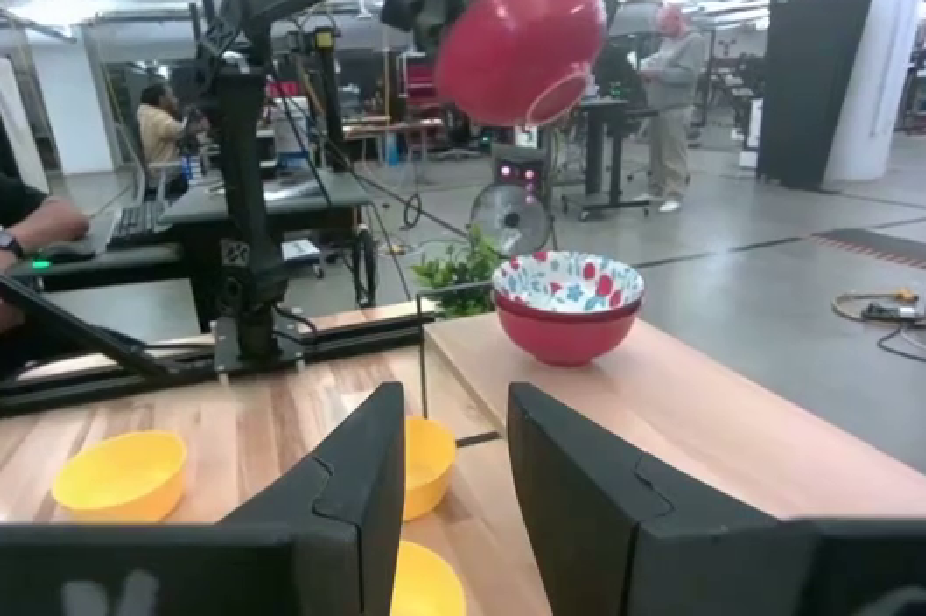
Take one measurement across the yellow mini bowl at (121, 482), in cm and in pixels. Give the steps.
True size ≈ 11.7 cm
Edges: (58, 476), (182, 476)
Apparent size = 182 - 58 = 124 px
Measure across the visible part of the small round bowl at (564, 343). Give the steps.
True size ≈ 8.6 cm
Edges: (507, 335), (622, 340)
Apparent size = sqrt((622 - 507)^2 + (340 - 335)^2) = 115 px
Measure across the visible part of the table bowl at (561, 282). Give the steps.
True size ≈ 11.9 cm
Edges: (492, 284), (643, 284)
Apparent size = 643 - 492 = 151 px
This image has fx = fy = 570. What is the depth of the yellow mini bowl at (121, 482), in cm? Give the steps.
Depth = focal length * true size / apparent size = 570 * 11.7 / 124 = 53.8 cm
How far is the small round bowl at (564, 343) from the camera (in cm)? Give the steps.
Depth = focal length * true size / apparent size = 570 * 8.6 / 115 = 42.6 cm
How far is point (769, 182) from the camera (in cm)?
536.6
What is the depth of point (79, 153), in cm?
467.7
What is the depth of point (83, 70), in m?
4.51
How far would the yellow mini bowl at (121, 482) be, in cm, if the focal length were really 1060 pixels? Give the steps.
Depth = focal length * true size / apparent size = 1060 * 11.7 / 124 = 100.0 cm
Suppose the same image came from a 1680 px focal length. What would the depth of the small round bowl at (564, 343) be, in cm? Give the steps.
Depth = focal length * true size / apparent size = 1680 * 8.6 / 115 = 125.6 cm
